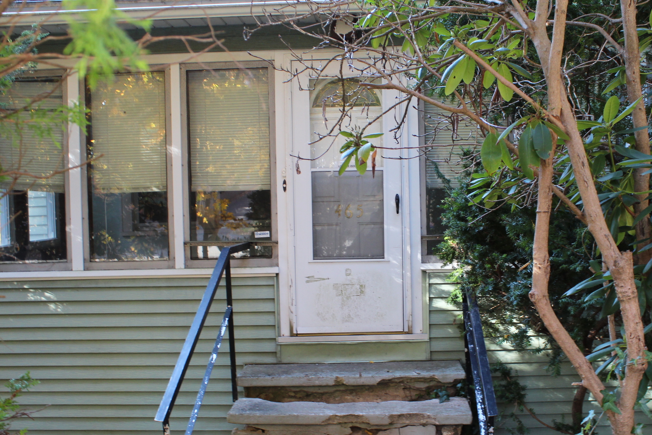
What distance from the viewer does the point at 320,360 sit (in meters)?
4.04

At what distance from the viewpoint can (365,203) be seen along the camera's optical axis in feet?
13.6

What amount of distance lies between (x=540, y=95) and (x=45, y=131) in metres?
2.60

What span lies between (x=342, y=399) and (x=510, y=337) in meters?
1.19

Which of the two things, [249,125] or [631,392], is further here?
[249,125]

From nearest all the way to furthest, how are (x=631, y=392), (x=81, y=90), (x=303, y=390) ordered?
(x=631, y=392) < (x=303, y=390) < (x=81, y=90)

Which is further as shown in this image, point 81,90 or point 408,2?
point 81,90

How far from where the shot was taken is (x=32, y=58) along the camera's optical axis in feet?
4.66

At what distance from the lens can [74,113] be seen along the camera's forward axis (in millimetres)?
1763

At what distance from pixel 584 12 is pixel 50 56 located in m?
2.84

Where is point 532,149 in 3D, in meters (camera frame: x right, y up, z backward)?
(0.74, 0.24, -1.99)

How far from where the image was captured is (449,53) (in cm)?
279

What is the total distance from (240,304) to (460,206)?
173 cm

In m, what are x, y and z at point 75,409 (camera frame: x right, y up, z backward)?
(-1.84, -1.42, -4.29)

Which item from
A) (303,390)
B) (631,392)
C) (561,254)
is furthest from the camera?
(303,390)

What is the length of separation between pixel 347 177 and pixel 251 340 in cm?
137

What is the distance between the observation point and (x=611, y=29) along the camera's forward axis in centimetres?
312

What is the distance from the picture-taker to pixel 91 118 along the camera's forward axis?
447cm

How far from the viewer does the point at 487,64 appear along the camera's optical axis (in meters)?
2.07

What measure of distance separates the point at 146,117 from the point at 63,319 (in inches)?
63.2

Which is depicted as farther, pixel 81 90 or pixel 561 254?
pixel 81 90

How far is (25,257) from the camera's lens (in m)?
4.44

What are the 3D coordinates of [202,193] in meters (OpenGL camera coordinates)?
(-0.91, 0.17, -4.33)
